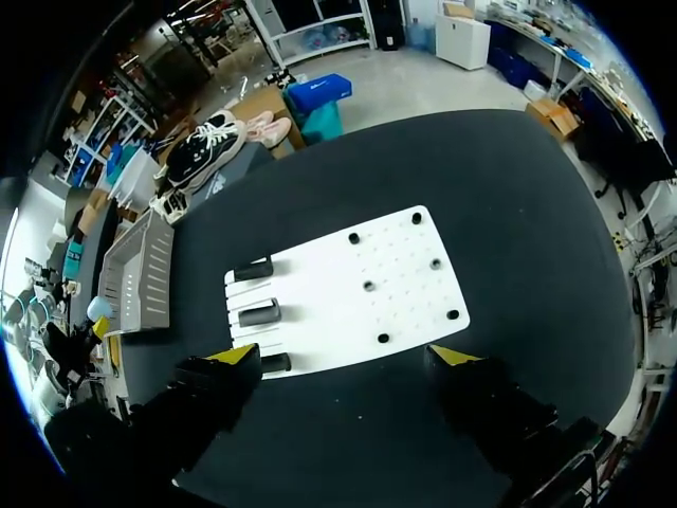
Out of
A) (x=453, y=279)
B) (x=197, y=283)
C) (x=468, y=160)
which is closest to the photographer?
(x=453, y=279)

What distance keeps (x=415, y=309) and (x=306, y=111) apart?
1.226 metres

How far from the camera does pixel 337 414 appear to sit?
0.740 feet

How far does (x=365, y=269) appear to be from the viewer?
25.9cm

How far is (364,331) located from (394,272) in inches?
2.95

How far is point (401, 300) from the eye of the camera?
0.787ft

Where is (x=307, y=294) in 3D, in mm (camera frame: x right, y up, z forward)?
(-43, -35, 267)

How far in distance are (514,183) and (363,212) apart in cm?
24.4

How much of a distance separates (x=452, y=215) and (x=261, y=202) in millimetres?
286

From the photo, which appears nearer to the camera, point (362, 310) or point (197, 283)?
point (362, 310)

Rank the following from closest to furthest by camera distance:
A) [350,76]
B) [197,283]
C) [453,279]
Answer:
[453,279] → [197,283] → [350,76]

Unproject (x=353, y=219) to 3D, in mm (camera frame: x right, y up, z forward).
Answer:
(14, 61, 289)

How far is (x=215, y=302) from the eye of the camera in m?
0.306

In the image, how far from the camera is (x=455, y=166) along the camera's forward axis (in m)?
0.278

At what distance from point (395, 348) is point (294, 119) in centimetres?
128.5

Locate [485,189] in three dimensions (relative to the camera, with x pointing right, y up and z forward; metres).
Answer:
(0.201, 0.108, 0.258)

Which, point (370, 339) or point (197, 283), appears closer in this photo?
point (370, 339)

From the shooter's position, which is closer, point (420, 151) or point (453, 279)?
point (453, 279)

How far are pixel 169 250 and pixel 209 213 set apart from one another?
12.8 cm

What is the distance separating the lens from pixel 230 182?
1.834ft

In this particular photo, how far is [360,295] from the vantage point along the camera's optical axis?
0.826 feet

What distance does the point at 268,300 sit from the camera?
0.278 m

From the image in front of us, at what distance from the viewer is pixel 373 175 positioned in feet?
0.990
